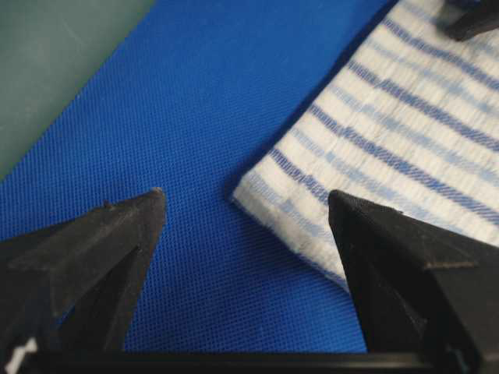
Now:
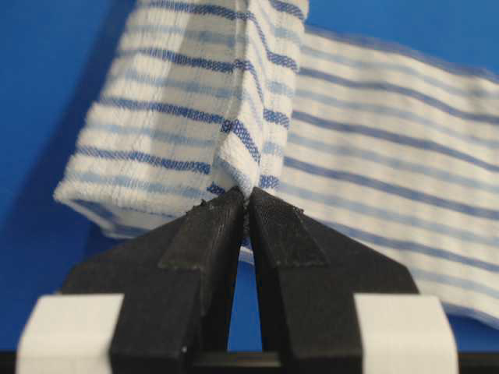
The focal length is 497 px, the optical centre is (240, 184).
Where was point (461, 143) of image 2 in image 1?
out of view
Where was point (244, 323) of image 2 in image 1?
out of view
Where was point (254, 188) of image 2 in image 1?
moved
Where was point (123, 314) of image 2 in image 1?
on the gripper
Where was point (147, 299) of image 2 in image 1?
on the gripper
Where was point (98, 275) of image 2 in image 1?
on the gripper
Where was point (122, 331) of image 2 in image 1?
on the gripper
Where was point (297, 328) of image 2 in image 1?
on the gripper
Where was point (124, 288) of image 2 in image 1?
on the gripper
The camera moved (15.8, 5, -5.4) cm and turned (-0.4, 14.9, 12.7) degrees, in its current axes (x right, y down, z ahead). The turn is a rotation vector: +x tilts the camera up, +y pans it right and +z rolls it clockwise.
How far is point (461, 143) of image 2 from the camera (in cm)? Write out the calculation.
In image 1: out of view, so can't triangulate
Depth ~ 24.2 cm
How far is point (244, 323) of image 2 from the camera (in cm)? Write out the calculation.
In image 1: out of view, so can't triangulate
Depth ~ 21.0 cm
